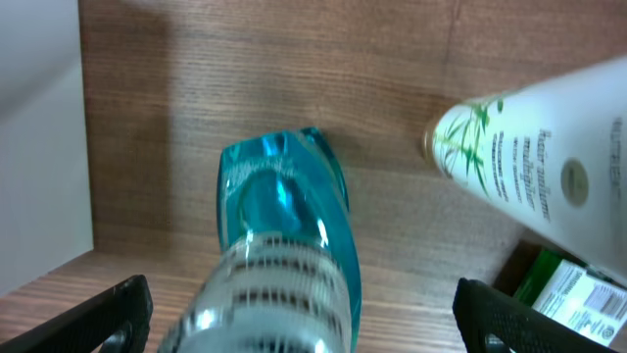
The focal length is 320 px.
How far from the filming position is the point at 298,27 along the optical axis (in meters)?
0.20

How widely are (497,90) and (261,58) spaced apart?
5.96 inches

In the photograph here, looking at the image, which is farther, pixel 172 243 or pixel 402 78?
pixel 172 243

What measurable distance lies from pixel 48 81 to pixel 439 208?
0.26 meters

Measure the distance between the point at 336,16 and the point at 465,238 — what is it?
169 mm

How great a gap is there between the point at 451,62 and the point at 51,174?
0.26m

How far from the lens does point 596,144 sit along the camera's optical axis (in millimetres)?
75

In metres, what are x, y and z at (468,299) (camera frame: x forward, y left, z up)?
(0.088, -0.044, -0.034)

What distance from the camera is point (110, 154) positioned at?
0.22 m

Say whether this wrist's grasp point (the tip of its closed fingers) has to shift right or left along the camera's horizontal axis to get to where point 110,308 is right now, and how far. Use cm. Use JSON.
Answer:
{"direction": "left", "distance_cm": 4.8}

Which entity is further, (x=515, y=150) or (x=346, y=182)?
(x=346, y=182)

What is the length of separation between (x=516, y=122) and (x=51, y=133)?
0.793 feet

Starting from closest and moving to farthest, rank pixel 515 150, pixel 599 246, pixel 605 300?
pixel 599 246 < pixel 515 150 < pixel 605 300

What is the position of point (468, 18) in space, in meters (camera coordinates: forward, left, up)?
(0.193, -0.097, 0.096)

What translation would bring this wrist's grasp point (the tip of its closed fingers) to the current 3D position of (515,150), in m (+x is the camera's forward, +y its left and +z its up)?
(0.008, -0.067, 0.043)

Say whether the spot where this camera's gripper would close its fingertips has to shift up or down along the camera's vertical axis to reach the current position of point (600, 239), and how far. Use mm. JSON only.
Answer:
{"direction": "up", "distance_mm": 19}

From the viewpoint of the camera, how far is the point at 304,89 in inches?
8.15

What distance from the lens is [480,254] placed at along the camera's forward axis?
0.709 ft

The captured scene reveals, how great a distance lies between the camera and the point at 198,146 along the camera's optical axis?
218 mm

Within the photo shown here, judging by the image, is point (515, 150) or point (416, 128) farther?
point (416, 128)

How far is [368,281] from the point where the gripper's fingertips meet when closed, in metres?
0.14

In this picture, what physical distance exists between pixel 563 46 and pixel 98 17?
297mm

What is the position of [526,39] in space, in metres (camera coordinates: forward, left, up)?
(0.193, -0.132, 0.083)

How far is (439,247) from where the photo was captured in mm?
218

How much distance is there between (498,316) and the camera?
2.95 inches

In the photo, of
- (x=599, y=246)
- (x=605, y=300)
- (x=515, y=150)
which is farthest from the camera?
(x=605, y=300)

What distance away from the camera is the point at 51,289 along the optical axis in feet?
0.81
